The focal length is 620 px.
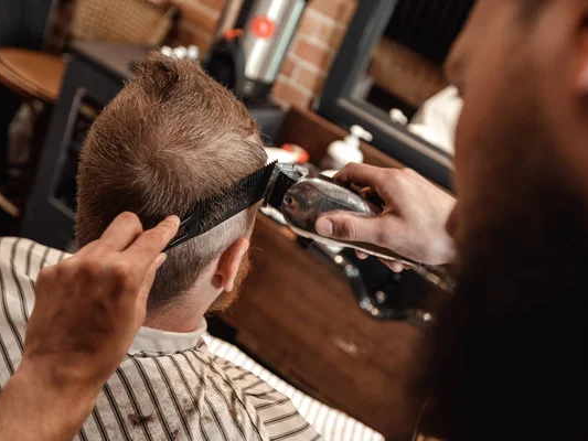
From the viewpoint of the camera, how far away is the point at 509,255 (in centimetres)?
51

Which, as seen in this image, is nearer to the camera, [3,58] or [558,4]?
[558,4]

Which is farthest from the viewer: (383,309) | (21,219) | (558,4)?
(21,219)

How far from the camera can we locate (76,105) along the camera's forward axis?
7.30 ft

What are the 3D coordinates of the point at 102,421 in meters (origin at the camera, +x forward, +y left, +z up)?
(1.01, 0.31, -0.33)

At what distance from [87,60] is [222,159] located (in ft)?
4.29

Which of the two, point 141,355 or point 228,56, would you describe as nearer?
point 141,355

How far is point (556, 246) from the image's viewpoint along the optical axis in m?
0.49

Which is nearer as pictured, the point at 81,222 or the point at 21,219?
the point at 81,222

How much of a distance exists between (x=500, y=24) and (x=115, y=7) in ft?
8.65

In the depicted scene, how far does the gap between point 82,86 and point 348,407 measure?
1.45m

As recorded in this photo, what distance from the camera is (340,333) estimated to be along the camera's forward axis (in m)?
2.09

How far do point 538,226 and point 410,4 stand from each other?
7.38 feet

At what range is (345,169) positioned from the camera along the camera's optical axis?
1183mm

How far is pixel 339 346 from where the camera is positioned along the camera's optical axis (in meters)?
2.10

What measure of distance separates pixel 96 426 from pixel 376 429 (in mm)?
1333

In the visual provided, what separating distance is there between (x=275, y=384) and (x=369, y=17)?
1.42 meters

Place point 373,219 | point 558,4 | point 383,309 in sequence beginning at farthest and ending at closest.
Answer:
point 383,309 → point 373,219 → point 558,4

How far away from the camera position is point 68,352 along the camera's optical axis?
26.8 inches

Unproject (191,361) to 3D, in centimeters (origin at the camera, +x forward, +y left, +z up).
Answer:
(118, 19, -27)

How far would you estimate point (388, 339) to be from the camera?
6.59 ft

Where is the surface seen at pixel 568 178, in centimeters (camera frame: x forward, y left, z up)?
(47, -21, 3)

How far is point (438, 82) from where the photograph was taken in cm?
303
